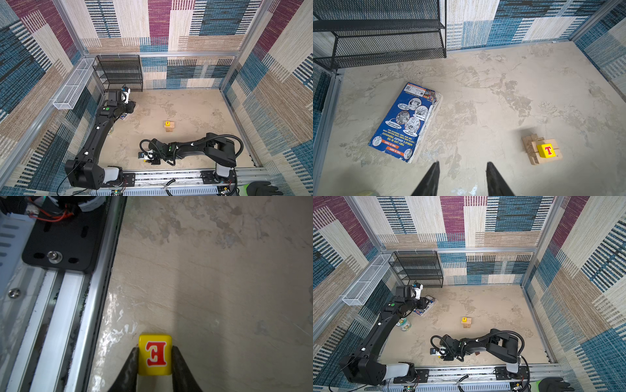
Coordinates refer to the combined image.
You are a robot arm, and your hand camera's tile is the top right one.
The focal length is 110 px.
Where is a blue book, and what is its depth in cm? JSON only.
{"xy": [404, 122], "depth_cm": 31.2}
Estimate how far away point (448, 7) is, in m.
0.371
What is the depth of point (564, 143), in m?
0.372
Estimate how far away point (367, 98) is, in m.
0.359
